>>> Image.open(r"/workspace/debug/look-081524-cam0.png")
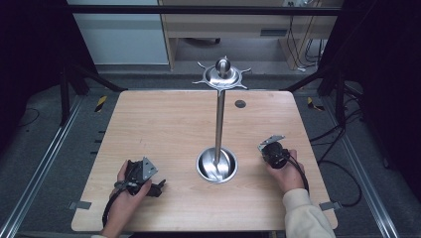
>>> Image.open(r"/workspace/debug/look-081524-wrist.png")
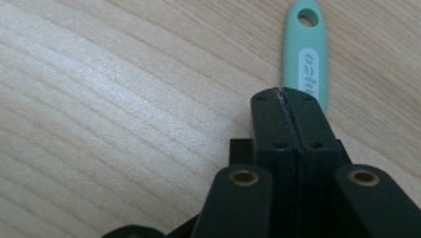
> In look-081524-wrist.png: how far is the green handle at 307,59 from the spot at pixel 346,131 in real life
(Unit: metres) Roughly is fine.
0.03 m
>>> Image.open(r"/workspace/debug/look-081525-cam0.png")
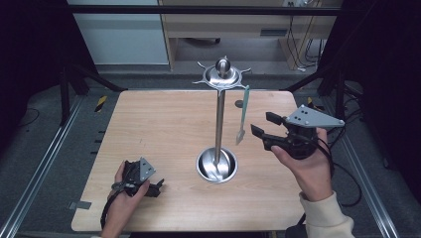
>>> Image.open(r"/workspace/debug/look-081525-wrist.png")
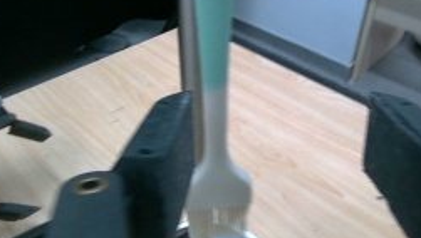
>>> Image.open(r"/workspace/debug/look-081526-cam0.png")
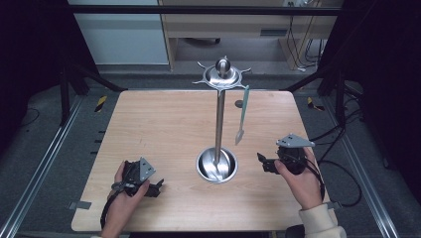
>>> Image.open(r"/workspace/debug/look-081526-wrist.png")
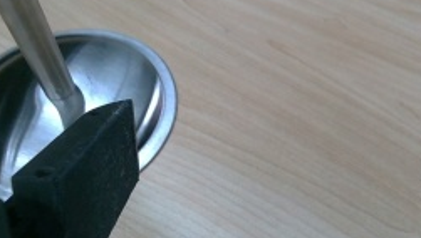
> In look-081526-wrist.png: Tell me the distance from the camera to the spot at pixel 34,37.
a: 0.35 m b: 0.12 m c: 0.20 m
c
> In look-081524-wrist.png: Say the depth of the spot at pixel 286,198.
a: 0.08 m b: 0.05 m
a
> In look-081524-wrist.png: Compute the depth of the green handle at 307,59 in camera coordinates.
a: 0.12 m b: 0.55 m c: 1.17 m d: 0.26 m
a
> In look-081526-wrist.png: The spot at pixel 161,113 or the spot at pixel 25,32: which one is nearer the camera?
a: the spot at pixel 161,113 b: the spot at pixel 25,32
b
